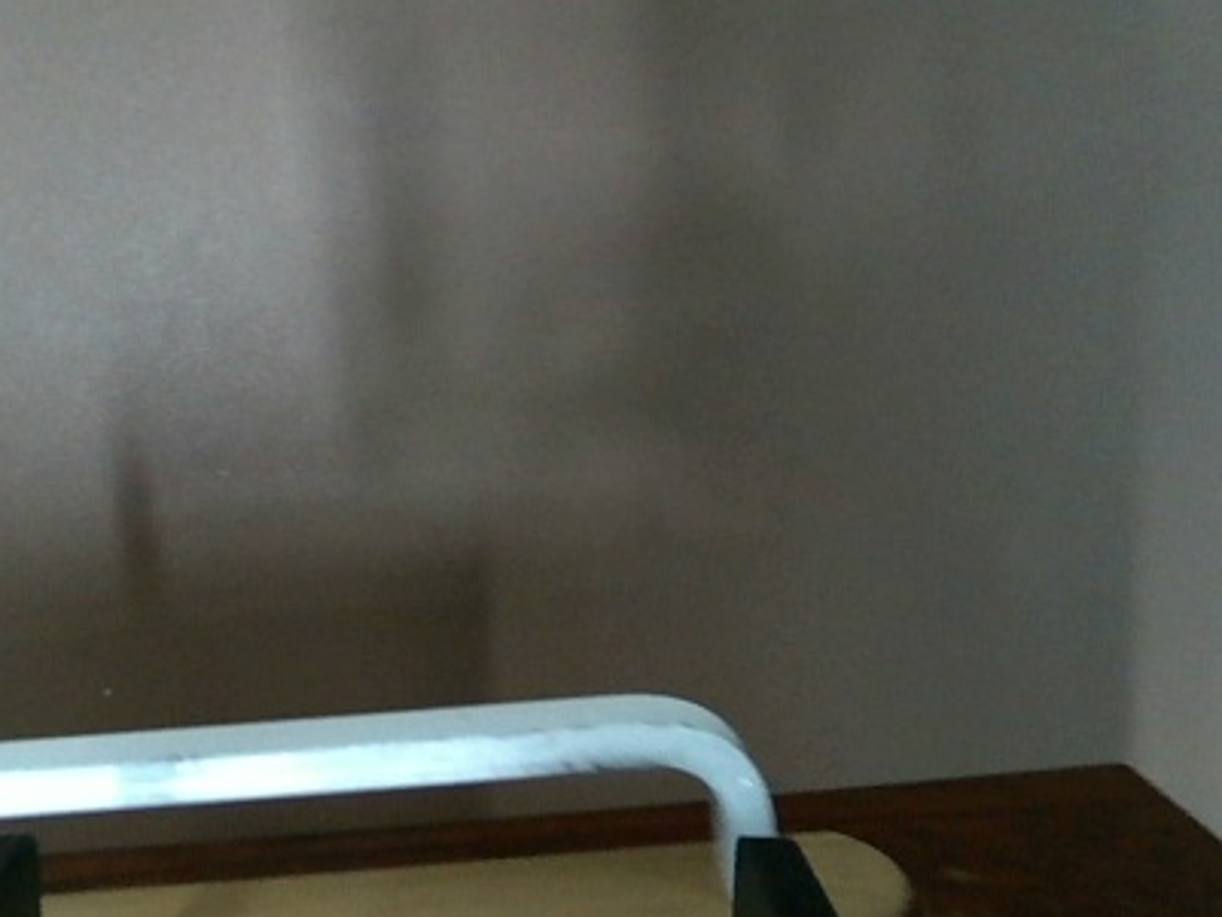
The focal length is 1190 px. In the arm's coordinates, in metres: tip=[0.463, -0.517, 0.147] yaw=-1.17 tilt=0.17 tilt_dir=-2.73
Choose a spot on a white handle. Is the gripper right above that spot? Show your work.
White handle: pixel (571, 735)
Where the gripper would land: (397, 784)
Gap right in the image ≈ 0.027 m
Gap up in the image ≈ 0.008 m
Image right, in the arm's axes = (cos(yaw), sin(yaw)) = (cos(-1.17), sin(-1.17)) = (0.390, -0.921)
Image up, in the arm's axes = (-sin(yaw), cos(yaw)) = (0.921, 0.390)
Move = gap right × image right + gap up × image up = 0.027 × (0.390, -0.921) + 0.008 × (0.921, 0.390) = (0.018, -0.022) m
New position = tip + move = (0.463, -0.517) + (0.018, -0.022) = (0.481, -0.539) m
Distance to move = √(0.018² + (-0.022)²) = 0.028 m
Lined up (within 0.02 m)? 0.028 ≥ 0.02, so no
